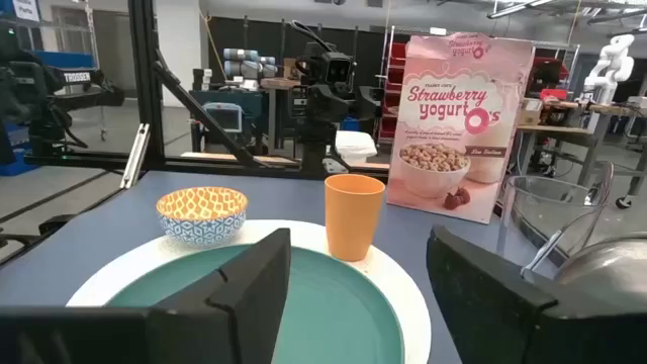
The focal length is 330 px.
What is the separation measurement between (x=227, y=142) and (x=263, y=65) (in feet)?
9.33

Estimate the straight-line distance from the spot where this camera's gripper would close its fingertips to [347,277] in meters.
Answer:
0.25

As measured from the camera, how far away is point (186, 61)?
468.0cm

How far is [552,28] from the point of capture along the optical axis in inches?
185.89

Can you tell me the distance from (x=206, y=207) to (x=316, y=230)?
166 millimetres

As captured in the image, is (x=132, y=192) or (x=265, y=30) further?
(x=265, y=30)

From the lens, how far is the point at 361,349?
28.6 cm

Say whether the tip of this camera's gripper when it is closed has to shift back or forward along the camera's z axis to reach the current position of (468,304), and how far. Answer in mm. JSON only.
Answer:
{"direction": "back", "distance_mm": 30}

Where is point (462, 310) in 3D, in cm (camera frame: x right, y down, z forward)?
(3.4, 3.1, 8.2)

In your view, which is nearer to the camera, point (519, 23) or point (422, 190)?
point (422, 190)

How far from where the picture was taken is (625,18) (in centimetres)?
447.5

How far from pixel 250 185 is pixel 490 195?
46.9 centimetres

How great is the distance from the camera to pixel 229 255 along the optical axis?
0.37m

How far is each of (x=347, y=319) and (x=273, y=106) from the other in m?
2.92

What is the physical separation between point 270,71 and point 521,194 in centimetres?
333.4

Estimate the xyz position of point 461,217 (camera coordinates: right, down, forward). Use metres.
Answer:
(0.253, 0.062, 0.619)

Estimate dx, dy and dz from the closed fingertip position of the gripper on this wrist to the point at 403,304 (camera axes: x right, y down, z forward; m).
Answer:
(0.074, 0.113, 0.251)

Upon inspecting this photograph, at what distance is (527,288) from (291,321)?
0.28 meters

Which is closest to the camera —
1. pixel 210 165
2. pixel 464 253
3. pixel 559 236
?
pixel 464 253

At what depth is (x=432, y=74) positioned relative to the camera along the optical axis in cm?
55.9

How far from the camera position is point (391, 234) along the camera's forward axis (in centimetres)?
53.2

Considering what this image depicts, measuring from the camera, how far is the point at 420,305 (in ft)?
1.18

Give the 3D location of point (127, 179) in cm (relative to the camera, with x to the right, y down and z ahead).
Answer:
(-38.5, -1.1, 63.3)

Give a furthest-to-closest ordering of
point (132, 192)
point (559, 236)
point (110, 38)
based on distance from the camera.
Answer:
point (110, 38), point (132, 192), point (559, 236)

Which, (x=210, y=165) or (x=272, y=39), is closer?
(x=210, y=165)

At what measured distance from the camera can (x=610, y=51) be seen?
256.8 cm

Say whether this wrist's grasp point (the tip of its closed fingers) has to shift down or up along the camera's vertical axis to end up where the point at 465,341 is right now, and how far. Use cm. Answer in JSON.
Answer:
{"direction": "down", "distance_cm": 2.0}
